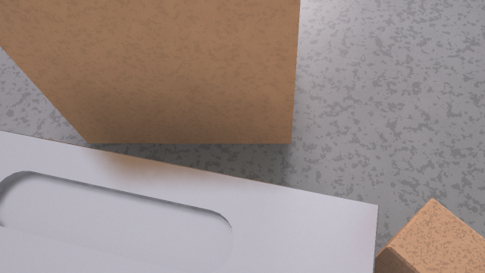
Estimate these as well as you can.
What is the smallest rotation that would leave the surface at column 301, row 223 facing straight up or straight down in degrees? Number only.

0

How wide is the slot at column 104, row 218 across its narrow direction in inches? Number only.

0.8

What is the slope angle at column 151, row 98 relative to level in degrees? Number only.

90

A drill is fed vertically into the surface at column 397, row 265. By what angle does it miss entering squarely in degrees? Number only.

90

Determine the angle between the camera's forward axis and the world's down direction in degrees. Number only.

30

